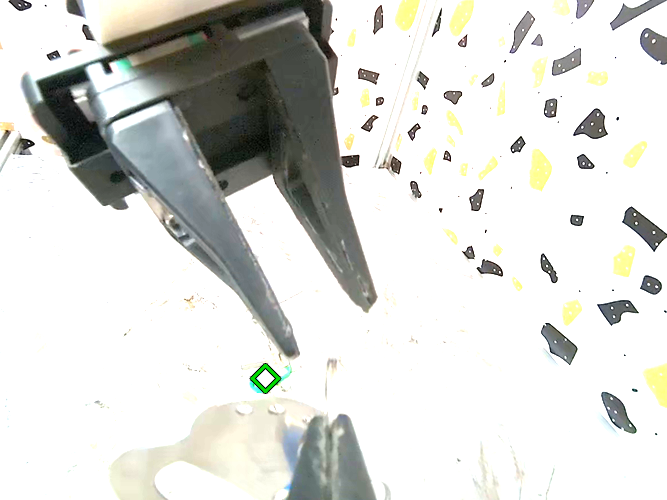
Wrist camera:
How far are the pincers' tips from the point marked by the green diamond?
Approx. 34.0cm.
